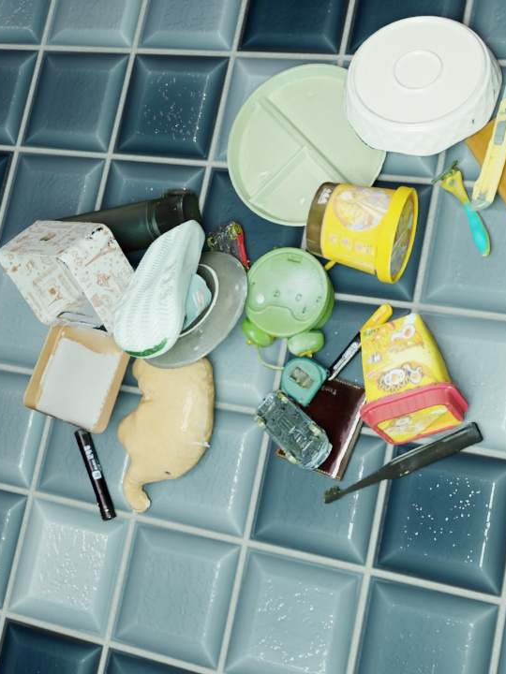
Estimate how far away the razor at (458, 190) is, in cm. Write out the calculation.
Opposite edges: (443, 170), (484, 256)
True size across the view: about 11.9 cm
Size in pixels = sqrt((484 - 443)^2 + (256 - 170)^2) = 95 px
Focal length: about 860 px
Depth = focal length * true size / size in pixels = 860 * 11.9 / 95 = 107.7 cm
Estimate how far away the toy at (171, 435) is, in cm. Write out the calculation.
Opposite edges: (140, 359), (140, 513)
True size across the view: about 20.2 cm
Size in pixels = 513 - 359 = 154 px
Depth = focal length * true size / size in pixels = 860 * 20.2 / 154 = 112.8 cm
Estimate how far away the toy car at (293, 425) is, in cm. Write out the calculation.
Opposite edges: (261, 401), (323, 462)
True size across the view: about 10.8 cm
Size in pixels = sqrt((323 - 261)^2 + (462 - 401)^2) = 87 px
Depth = focal length * true size / size in pixels = 860 * 10.8 / 87 = 106.8 cm
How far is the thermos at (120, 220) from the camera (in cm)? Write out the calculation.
Opposite edges: (61, 221), (186, 190)
True size across the view: about 18.2 cm
Size in pixels = sqrt((186 - 61)^2 + (221 - 190)^2) = 129 px
Depth = focal length * true size / size in pixels = 860 * 18.2 / 129 = 121.3 cm
